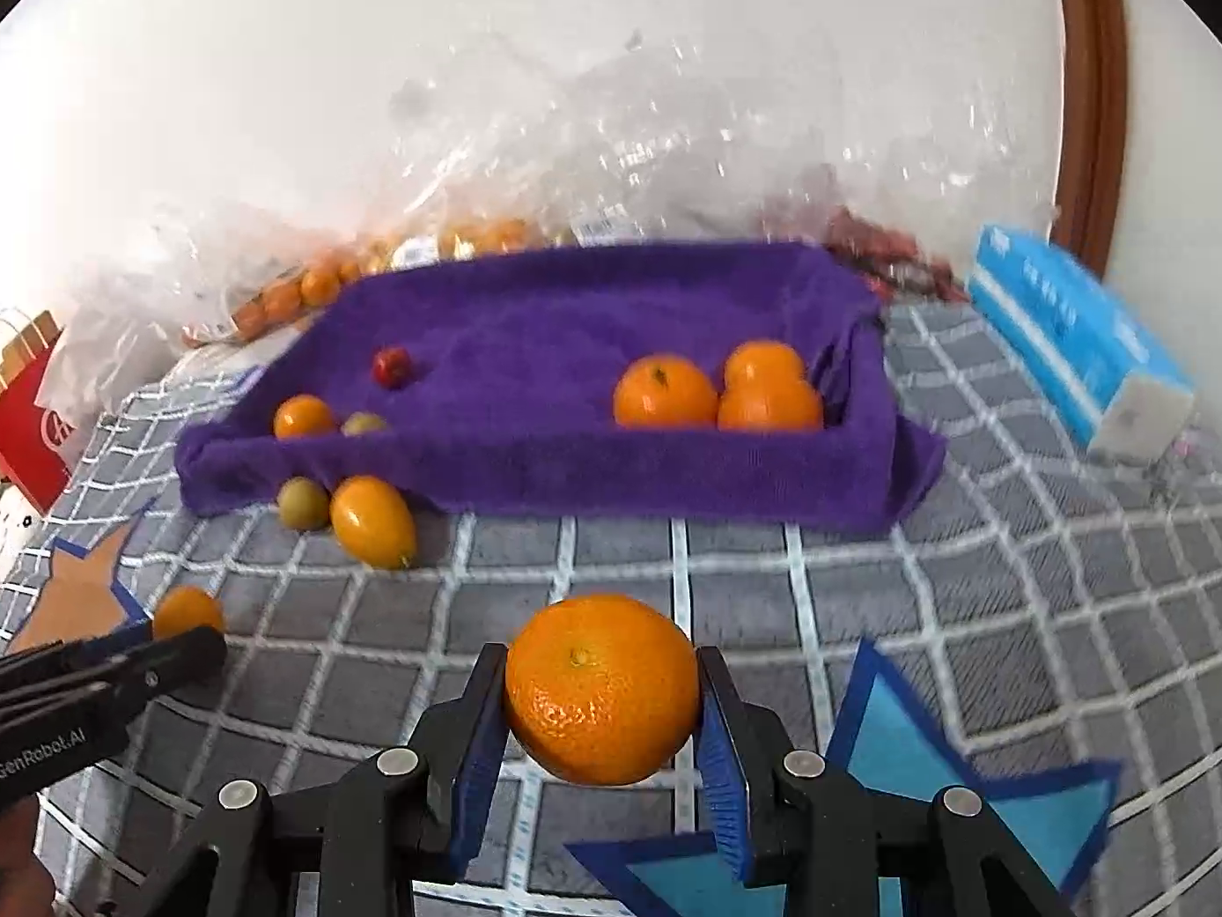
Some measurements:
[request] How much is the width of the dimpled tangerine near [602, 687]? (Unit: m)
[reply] 0.038
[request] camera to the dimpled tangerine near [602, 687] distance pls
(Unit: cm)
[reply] 9.5
